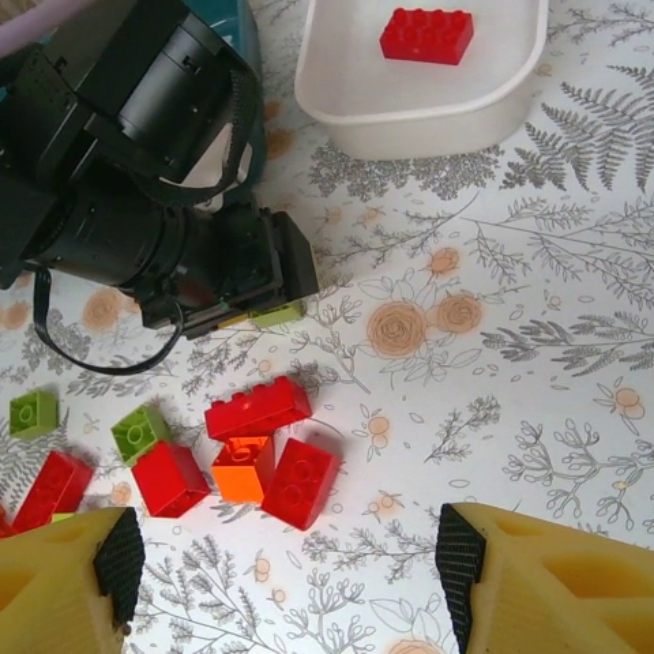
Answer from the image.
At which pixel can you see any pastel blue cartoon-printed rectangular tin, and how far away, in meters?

no pastel blue cartoon-printed rectangular tin visible

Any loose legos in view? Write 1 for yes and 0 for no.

1

